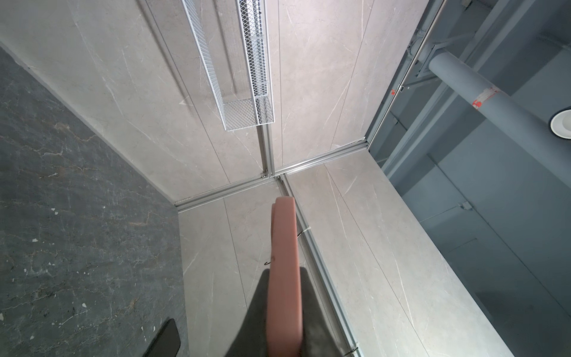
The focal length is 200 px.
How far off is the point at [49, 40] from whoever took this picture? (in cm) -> 34.9 cm
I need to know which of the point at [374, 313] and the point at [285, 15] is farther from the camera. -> The point at [374, 313]
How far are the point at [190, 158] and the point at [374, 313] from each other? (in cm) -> 80.2 cm
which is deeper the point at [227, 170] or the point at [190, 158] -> The point at [227, 170]
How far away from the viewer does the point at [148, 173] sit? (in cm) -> 66.0 cm
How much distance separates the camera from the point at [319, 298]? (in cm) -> 70.3 cm
